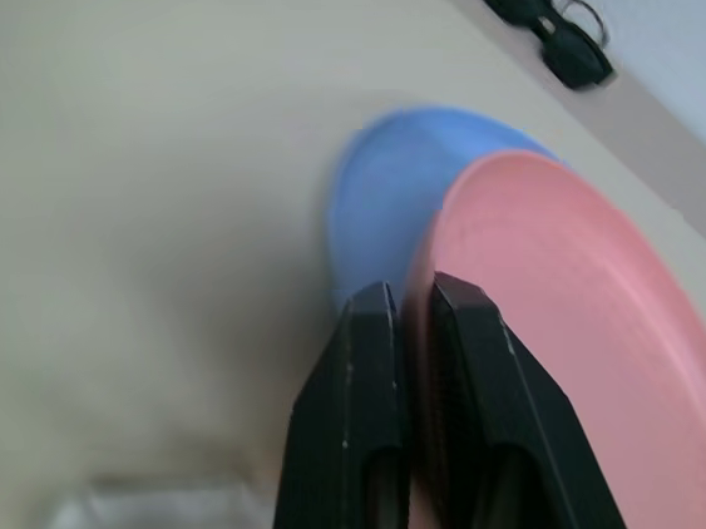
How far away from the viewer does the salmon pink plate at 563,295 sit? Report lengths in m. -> 0.186 metres
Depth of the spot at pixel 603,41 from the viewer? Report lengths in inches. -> 20.0 inches
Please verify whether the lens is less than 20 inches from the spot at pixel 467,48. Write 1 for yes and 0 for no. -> 1
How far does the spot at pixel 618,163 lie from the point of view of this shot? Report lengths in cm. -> 39.0 centimetres
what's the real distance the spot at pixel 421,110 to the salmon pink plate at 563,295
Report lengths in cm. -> 12.2 centimetres
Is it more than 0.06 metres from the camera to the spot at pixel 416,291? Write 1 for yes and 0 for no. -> 1
